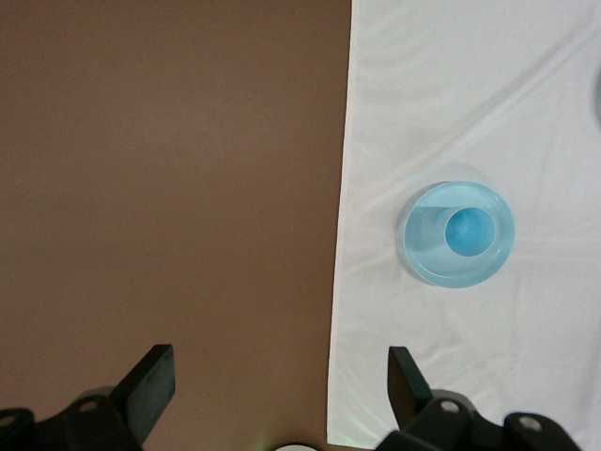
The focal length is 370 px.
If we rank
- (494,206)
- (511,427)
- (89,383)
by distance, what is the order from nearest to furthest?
(511,427) → (494,206) → (89,383)

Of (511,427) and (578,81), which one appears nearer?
(511,427)

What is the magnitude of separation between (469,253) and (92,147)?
0.662 metres

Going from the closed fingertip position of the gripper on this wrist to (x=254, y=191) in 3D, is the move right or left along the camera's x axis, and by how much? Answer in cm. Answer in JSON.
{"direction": "left", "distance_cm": 7.3}

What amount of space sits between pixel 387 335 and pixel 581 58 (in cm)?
54.8

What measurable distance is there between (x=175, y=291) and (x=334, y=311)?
0.295m

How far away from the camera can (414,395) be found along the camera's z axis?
4.48 inches

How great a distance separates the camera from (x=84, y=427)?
97 millimetres

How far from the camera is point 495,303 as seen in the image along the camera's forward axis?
64.1 centimetres

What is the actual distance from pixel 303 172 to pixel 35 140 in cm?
47.4

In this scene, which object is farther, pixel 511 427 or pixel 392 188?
pixel 392 188

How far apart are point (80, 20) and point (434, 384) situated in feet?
2.897

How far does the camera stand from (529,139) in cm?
58.9

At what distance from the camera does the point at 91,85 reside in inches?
24.01

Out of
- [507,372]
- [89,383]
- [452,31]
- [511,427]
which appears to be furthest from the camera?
[89,383]

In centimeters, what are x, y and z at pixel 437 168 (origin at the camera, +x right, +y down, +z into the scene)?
(22.3, -10.2, 60.6)

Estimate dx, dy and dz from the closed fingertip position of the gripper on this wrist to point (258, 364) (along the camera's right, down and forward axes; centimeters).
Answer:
(-7.4, 19.2, 52.2)

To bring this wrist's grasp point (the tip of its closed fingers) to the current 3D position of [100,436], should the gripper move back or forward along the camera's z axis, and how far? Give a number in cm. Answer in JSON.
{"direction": "back", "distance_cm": 7.4}

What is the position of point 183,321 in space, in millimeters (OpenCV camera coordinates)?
(-224, 172, 677)

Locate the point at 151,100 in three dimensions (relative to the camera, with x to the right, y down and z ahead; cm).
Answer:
(-25.6, -21.8, 60.9)

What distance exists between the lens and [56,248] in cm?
66.4

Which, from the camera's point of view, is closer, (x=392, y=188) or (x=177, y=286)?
(x=392, y=188)

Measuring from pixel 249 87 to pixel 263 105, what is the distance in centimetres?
3.7

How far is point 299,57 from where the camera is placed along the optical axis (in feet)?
1.923

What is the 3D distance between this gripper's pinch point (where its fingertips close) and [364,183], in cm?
48.7

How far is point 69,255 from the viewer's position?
0.665m

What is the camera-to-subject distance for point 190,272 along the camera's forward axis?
2.164 feet
